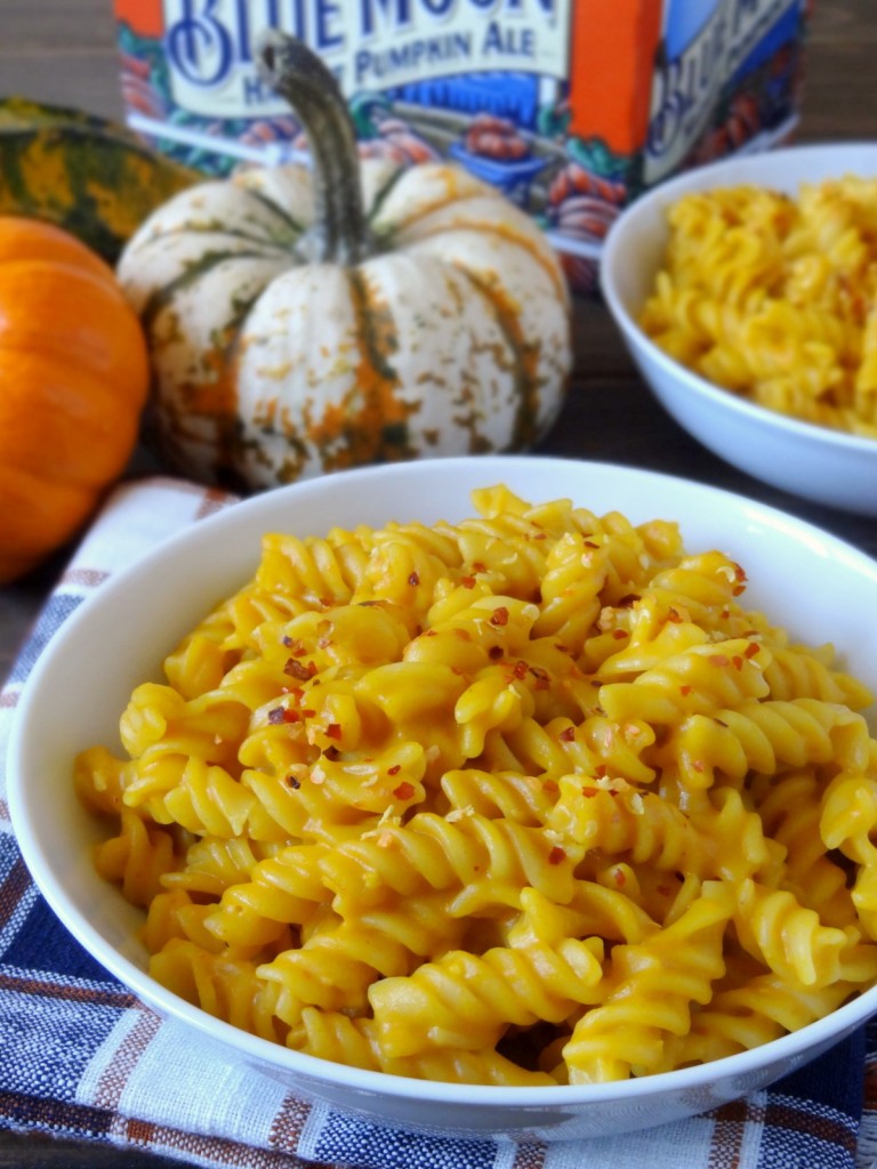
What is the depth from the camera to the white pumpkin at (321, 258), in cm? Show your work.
Edge pixels: (275, 31), (275, 488)
Real size across the line of sight ≈ 16.7 cm
Size in the image = 488 − 31 = 457 px
Focal length ≈ 1190 px
Depth = focal length × real size ÷ size in the image = 1190 × 16.7 ÷ 457 = 43.5 cm
